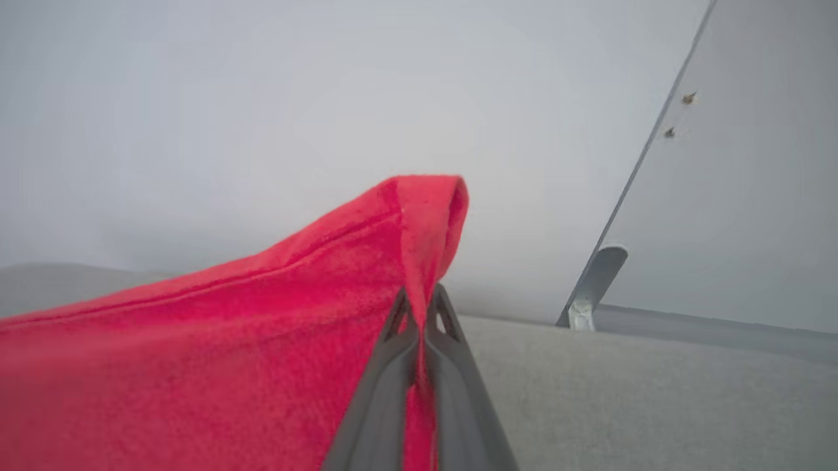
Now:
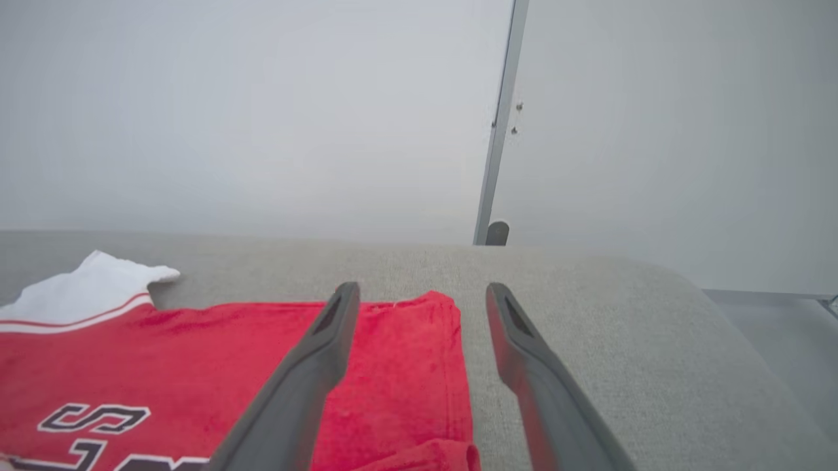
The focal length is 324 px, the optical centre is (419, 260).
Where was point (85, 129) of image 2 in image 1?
[121, 129]
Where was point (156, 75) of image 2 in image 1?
[174, 56]
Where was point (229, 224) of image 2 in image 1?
[293, 229]
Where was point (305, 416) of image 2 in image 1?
on the gripper
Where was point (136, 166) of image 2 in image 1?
[184, 168]
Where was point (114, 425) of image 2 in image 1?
out of view
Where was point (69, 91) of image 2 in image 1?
[90, 86]
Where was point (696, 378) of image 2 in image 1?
out of view
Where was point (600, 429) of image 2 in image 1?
on the gripper
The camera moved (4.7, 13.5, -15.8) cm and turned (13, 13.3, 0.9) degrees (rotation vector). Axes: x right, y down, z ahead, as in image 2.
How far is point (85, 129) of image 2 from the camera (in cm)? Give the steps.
Same point in image 1: (121, 129)
Lens distortion: too large to triangulate
Depth ~ 51.9 cm
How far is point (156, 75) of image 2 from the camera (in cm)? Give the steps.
Same point in image 1: (174, 56)
Lens distortion: too large to triangulate
Depth ~ 47.2 cm
